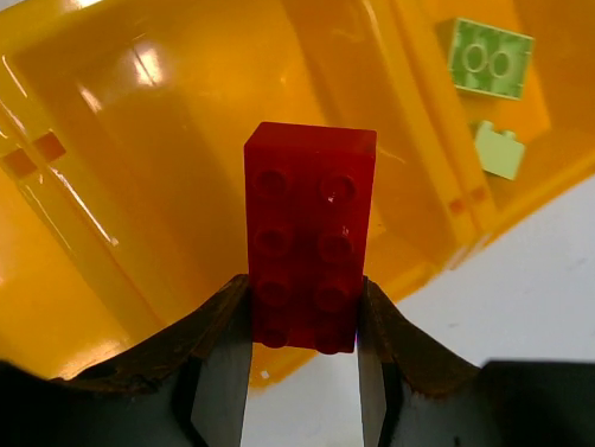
<question>How far away does the yellow-orange tray seen at x=123, y=104 sit from the point where this was shot? I need it in cm. Reply in plain English.</question>
<answer>21.3 centimeters from the camera.</answer>
<question>distance from camera to the surface at x=204, y=428? I need it in cm. Reply in plain English.</question>
<answer>It's 8.4 centimeters away.</answer>
<question>Can you tell me whether the surface at x=83, y=264 or the red brick seen at x=308, y=235 is closer to the camera? Reply in plain English.</question>
<answer>The red brick seen at x=308, y=235 is nearer.</answer>
<question>From this vantage point, how far off is the surface at x=141, y=45? I need it in cm. Reply in plain English.</question>
<answer>The camera is 20.9 centimeters from the surface at x=141, y=45.</answer>
